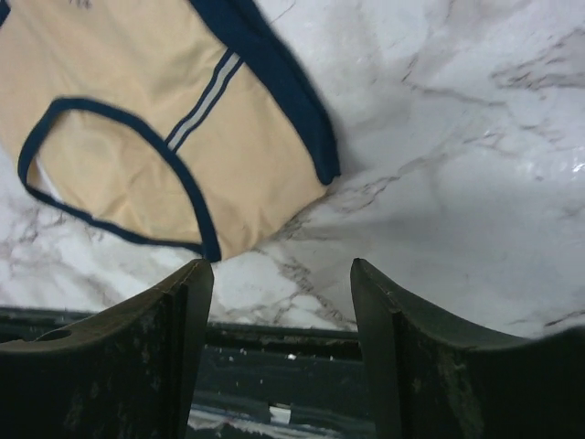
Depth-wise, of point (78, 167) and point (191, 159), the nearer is point (191, 159).
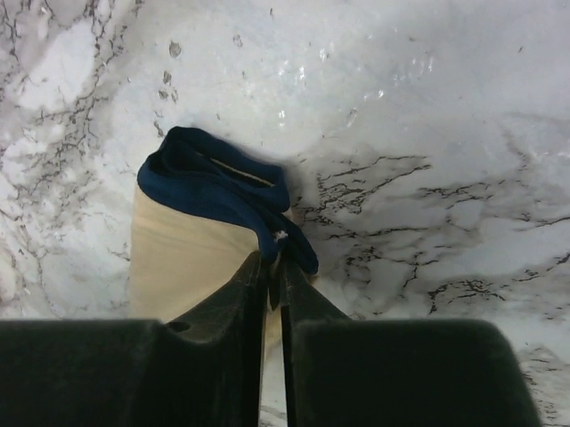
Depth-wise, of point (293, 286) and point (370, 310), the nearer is point (293, 286).
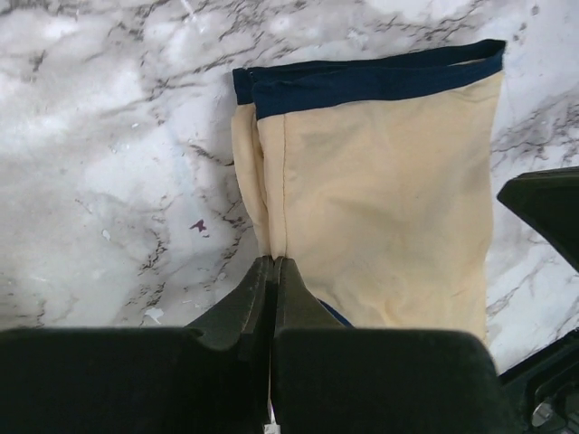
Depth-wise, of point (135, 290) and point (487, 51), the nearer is point (135, 290).
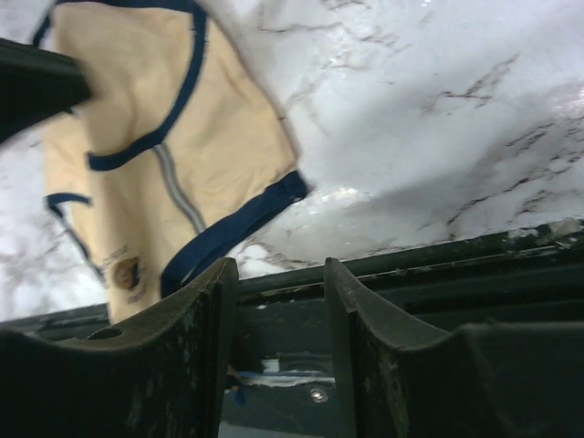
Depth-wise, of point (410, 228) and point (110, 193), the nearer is point (410, 228).
